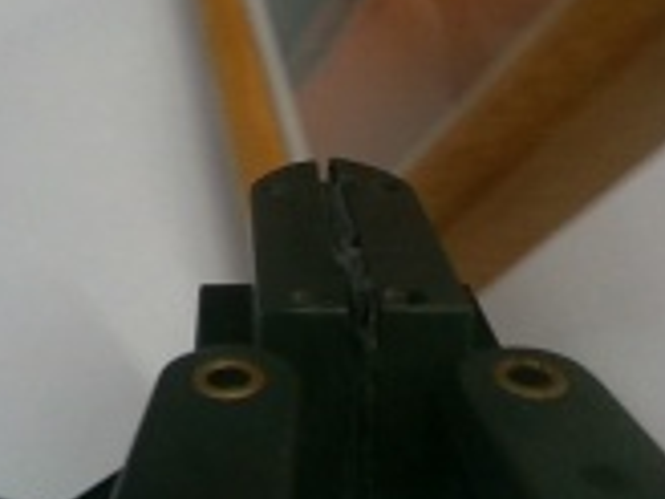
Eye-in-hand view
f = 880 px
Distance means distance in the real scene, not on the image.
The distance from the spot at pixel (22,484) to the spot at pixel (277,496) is 4.0 in.
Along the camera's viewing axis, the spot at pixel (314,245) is 3.3 in out.
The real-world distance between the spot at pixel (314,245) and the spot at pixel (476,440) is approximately 1.0 in.
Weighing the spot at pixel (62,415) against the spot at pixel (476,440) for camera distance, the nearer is the spot at pixel (476,440).
